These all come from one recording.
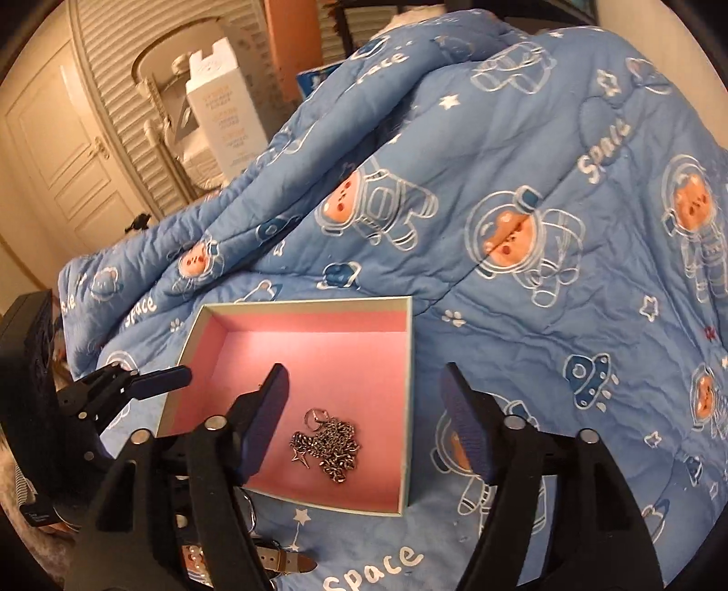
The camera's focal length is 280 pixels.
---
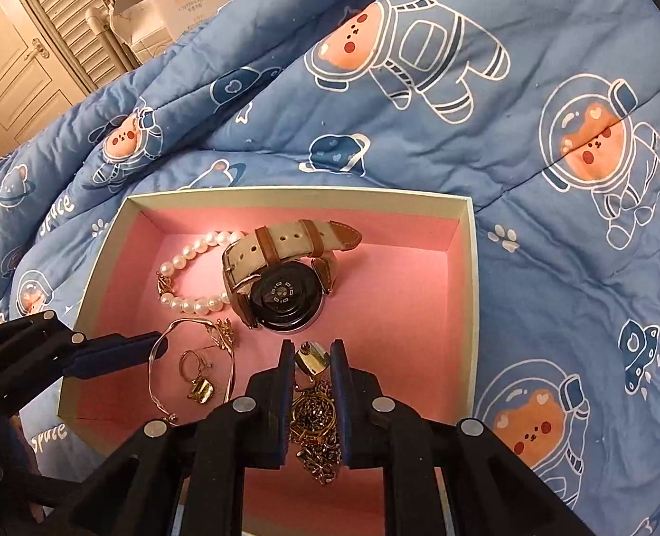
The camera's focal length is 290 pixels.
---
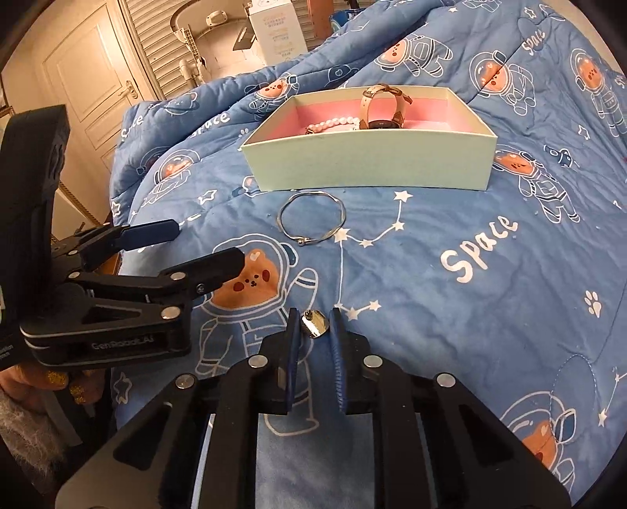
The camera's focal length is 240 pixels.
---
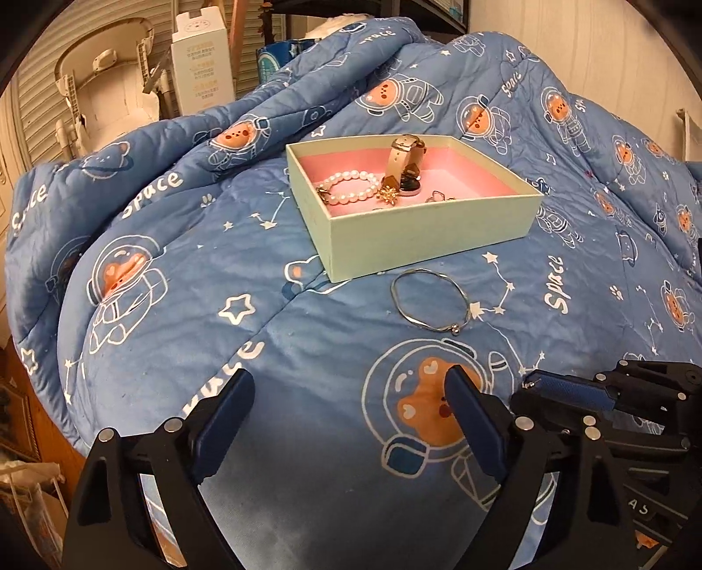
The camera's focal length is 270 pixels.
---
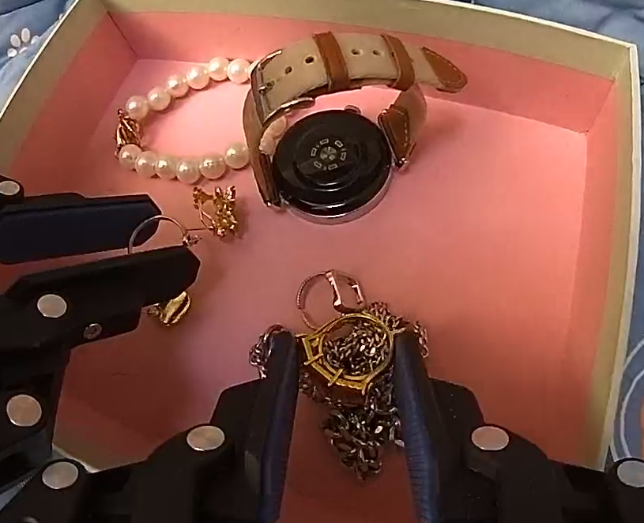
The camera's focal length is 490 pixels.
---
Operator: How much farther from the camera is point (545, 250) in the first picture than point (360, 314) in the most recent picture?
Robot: 4 cm
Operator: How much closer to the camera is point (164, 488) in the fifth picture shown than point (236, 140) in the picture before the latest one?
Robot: 18 cm
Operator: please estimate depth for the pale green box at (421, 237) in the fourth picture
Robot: 17 cm
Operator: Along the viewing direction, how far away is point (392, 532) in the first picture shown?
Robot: 14 cm
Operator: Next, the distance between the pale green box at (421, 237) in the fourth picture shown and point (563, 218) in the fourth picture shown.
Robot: 24 cm
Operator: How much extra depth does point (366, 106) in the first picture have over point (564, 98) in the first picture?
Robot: 10 cm
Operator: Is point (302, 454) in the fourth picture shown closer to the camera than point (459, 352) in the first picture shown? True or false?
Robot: True
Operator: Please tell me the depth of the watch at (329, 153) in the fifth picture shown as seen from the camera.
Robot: 16 cm
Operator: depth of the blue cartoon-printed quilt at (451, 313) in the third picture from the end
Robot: 11 cm
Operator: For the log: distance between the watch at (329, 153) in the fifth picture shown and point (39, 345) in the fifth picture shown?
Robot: 11 cm
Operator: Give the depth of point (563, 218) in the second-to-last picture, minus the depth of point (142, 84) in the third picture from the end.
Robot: -96 cm
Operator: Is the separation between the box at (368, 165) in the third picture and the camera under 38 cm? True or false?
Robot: True
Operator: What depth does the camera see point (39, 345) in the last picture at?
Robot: 9 cm
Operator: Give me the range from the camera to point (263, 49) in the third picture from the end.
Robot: 45 cm
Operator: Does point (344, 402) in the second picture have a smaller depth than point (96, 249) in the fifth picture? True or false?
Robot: True
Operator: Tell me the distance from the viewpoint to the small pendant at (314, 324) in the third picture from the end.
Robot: 12 cm
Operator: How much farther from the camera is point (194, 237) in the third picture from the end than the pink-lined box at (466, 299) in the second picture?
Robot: 8 cm
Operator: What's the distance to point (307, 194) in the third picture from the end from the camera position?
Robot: 19 cm
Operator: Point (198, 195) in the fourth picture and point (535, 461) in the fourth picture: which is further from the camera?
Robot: Point (198, 195) in the fourth picture
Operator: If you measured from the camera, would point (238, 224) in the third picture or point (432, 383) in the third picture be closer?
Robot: Point (432, 383) in the third picture
